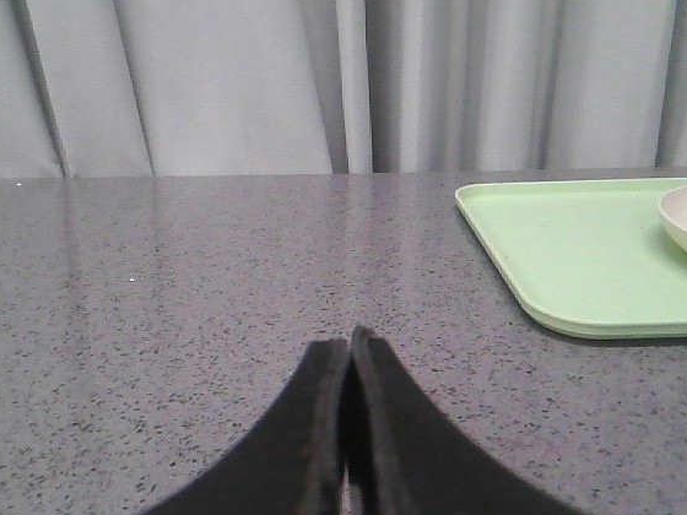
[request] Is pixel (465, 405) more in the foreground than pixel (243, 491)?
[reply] No
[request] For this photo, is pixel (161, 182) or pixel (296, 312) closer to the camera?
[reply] Pixel (296, 312)
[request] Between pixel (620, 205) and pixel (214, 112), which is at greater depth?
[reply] Pixel (214, 112)
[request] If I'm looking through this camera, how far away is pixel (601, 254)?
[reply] ~41.7 centimetres
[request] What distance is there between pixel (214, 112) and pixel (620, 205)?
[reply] ~40.3 centimetres
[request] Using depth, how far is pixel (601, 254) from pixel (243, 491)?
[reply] ~39.9 centimetres
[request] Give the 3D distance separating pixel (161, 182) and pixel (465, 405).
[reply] ~46.2 centimetres
